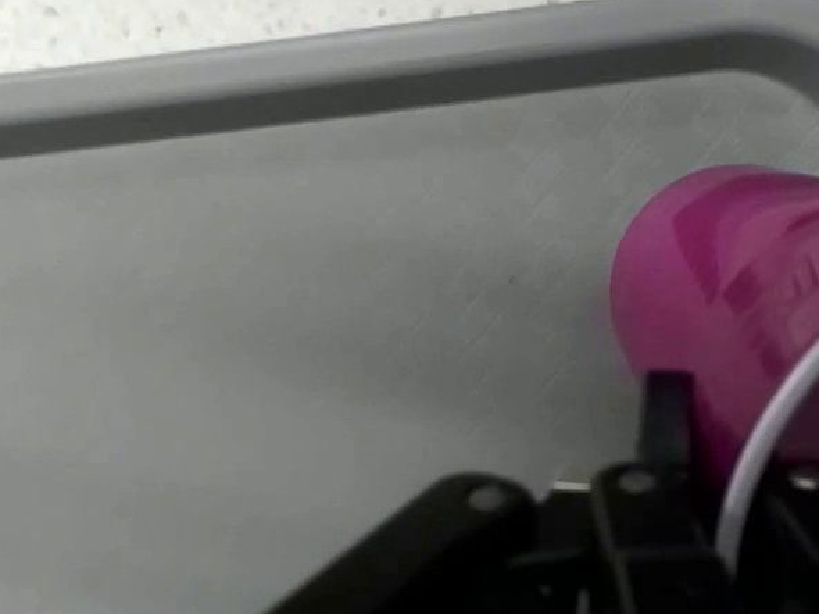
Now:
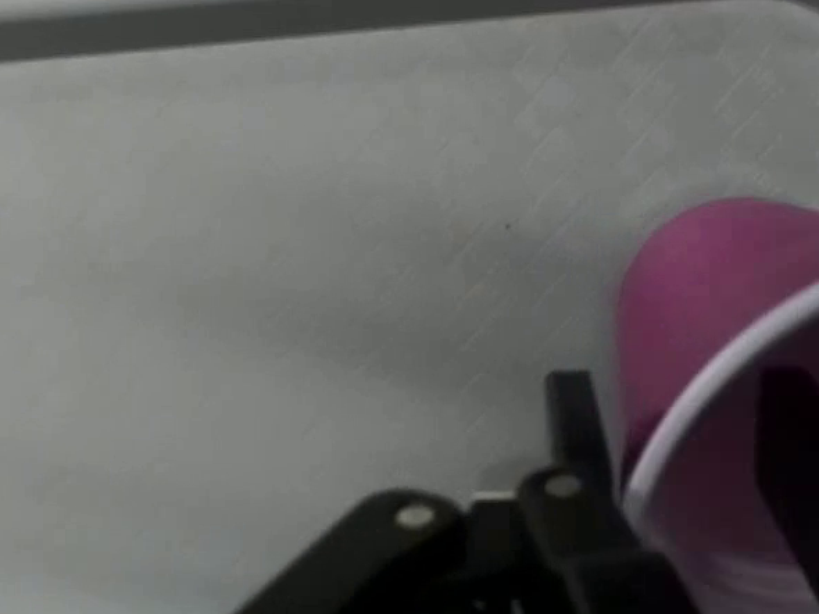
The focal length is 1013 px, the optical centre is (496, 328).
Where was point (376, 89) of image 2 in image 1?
[388, 164]
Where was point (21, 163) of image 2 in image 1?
[73, 240]
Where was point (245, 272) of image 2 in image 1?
[274, 331]
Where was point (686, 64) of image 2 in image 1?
[665, 133]
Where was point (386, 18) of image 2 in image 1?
[395, 102]
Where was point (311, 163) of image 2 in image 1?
[331, 231]
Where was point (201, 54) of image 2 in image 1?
[232, 139]
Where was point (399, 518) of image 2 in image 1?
on the gripper
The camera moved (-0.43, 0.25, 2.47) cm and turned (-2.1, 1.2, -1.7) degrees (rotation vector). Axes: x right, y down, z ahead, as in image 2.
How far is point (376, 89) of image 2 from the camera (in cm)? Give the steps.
Same point in image 1: (388, 164)
Lens distortion: small
With the camera's turn undone = (388, 164) rotated by (2.1, -1.2, 1.7) degrees = (371, 122)
Shift in y = 122 - 89 = 33 px
Pixels from centre = 122 - 328 = -206 px
Depth = (focal length * move down - pixels from centre * move ahead) / shift = (1013 * 0.25 - (-206) * 2.47) / 33 = (253.25 - (-508.82)) / 33 = 762.07 / 33 = 23.1 cm
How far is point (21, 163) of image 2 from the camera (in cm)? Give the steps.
Same point in image 1: (73, 240)
Lens distortion: small
With the camera's turn undone = (73, 240) rotated by (2.1, -1.2, 1.7) degrees = (49, 188)
Shift in x = 49 - 21 = 28 px
Pixels from centre = 49 - 496 = -447 px
Depth = (focal length * move right - pixels from centre * move ahead) / shift = (1013 * (-0.43) - (-447) * 2.47) / 28 = (-435.59 - (-1104.09)) / 28 = 668.5 / 28 = 23.9 cm
